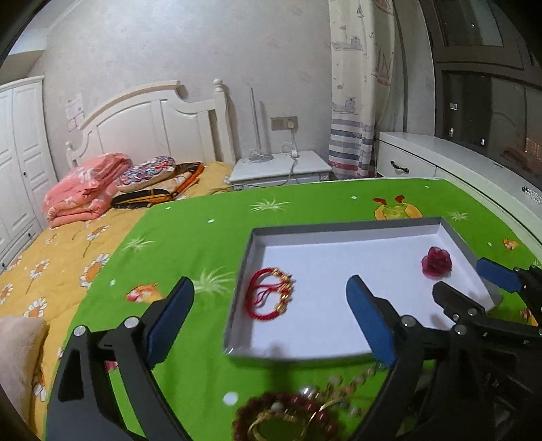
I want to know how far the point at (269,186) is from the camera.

Roughly 103.8 centimetres.

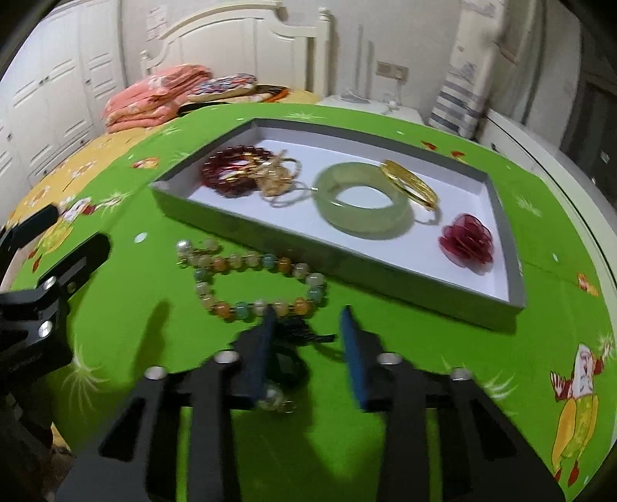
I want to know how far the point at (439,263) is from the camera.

Roughly 15.4 centimetres.

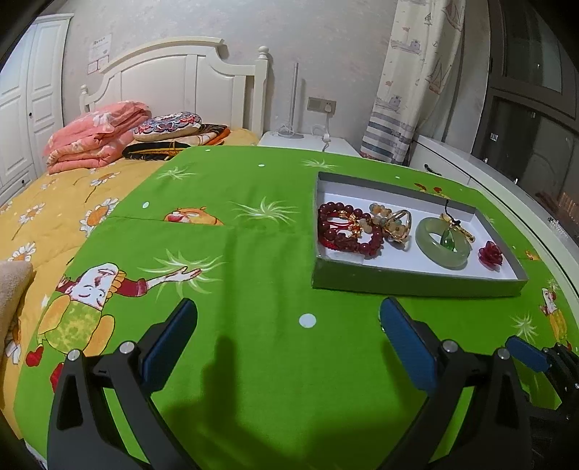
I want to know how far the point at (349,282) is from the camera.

Roughly 16.9 centimetres.

